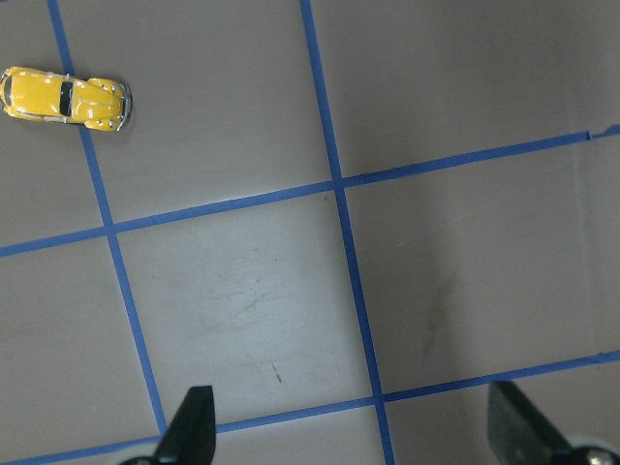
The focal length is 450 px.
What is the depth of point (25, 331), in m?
0.482
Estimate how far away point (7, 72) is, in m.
0.424
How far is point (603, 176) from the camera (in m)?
0.455
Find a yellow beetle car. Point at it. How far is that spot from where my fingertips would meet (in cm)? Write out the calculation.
Where the fingertips would meet: at (347, 395), depth ~ 16.0 cm
Yellow beetle car: at (33, 94), depth ~ 41.4 cm
Ahead = object depth - fingertip depth = 41.4 - 16.0 = 25.4 cm
Right of the fingertips ~ -27.1 cm
Down from the fingertips ~ -18.7 cm
Distance = sqrt(ahead**2 + right**2 + down**2) = sqrt(25.4**2 + (-27.1)**2 + (-18.7)**2) = 41.6 cm
